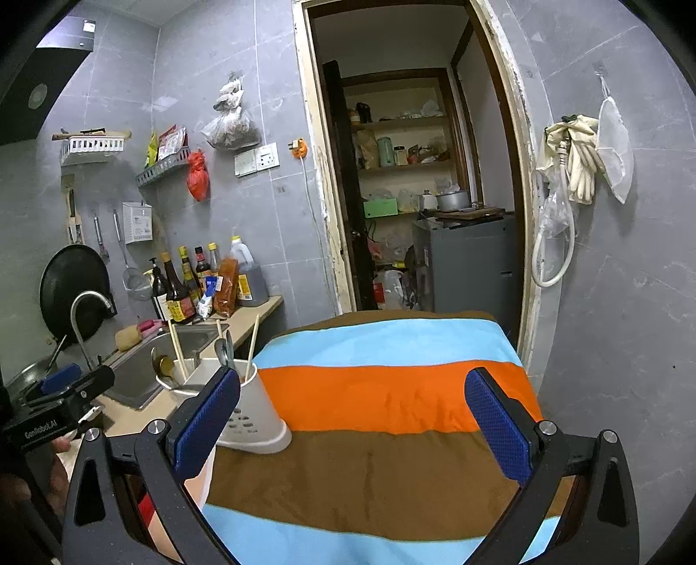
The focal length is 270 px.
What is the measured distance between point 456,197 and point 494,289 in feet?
1.834

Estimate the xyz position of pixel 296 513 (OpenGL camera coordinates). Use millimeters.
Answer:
(-60, -240, -214)

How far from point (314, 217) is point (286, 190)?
13.4 centimetres

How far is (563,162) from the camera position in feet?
1.671

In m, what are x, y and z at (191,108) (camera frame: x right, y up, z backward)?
(-0.645, 0.746, -0.745)

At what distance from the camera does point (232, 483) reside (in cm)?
25.6

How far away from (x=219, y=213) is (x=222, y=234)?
0.081 m

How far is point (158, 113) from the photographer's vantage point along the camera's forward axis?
2.478 feet

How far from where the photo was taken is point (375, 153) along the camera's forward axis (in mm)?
1886

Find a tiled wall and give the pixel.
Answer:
[618,304]

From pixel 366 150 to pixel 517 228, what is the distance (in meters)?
1.424

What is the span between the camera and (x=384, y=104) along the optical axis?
1777 mm

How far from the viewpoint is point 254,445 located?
30.8 cm

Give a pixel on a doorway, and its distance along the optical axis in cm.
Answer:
(418, 196), 193.5 cm

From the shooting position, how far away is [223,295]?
83.6cm

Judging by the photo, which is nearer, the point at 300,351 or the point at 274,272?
the point at 300,351

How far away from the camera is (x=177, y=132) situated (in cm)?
74.3

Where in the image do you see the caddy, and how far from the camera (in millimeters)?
(255, 417), 295 millimeters

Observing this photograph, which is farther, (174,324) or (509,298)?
(509,298)

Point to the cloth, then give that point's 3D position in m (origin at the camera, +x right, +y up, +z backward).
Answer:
[392, 391], at (0.066, -0.157, -0.403)

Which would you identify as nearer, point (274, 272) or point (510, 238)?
point (274, 272)
